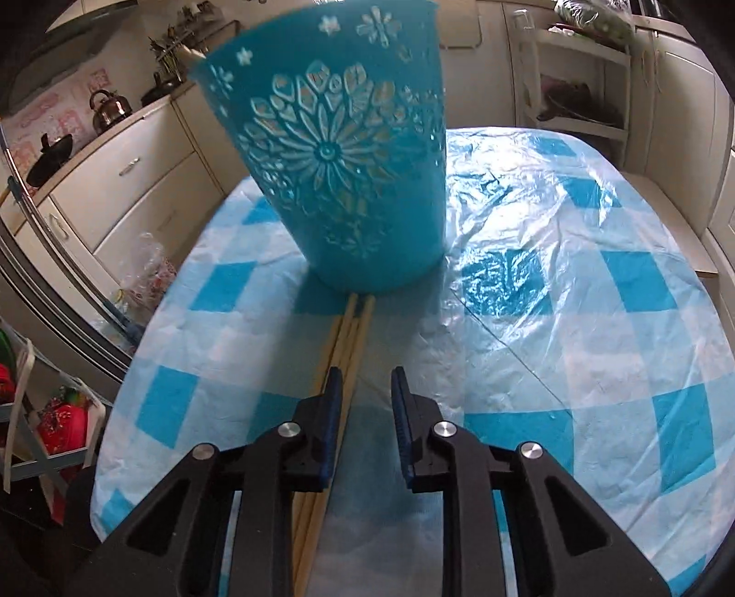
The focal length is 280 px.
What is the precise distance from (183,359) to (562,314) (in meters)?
0.26

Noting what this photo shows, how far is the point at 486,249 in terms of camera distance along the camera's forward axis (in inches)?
7.05

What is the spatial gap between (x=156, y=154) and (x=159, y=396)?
134.8 cm

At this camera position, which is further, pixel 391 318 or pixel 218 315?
pixel 218 315

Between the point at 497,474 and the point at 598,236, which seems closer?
the point at 497,474

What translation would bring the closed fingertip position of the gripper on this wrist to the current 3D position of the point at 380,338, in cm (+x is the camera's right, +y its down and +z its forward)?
(0.6, -2.0, 2.7)

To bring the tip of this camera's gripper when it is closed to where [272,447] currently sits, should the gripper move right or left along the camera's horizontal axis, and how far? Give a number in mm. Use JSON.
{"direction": "left", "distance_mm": 28}

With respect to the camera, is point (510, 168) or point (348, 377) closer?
point (348, 377)

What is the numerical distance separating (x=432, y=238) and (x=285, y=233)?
0.14 m

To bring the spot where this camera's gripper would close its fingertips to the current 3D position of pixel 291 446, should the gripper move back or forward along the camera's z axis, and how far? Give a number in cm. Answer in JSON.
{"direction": "back", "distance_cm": 5.6}

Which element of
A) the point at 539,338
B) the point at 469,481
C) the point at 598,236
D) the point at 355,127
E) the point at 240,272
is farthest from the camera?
the point at 240,272

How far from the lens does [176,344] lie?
0.19 m

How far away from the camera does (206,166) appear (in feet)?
3.91

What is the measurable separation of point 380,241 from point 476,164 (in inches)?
7.53

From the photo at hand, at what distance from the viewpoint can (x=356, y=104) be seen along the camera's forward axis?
83mm

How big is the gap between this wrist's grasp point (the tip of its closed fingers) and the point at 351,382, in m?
0.02

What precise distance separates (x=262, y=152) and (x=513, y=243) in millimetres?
167

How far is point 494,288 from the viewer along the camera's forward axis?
15.8 centimetres

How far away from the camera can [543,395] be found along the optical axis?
0.11m

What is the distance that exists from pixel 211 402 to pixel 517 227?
0.803 feet

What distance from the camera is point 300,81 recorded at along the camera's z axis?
0.235 feet

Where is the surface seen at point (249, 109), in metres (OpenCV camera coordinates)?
(-0.045, -0.076, 0.082)

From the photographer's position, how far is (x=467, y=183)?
233 millimetres

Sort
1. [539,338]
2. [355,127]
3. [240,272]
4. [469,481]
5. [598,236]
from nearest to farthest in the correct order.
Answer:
1. [469,481]
2. [355,127]
3. [539,338]
4. [598,236]
5. [240,272]

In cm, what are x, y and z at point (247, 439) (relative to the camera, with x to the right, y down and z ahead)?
(-6.6, 7.2, 13.2)

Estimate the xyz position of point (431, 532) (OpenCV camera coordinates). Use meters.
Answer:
(0.026, 0.093, 0.087)

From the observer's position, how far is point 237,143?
10.3 cm
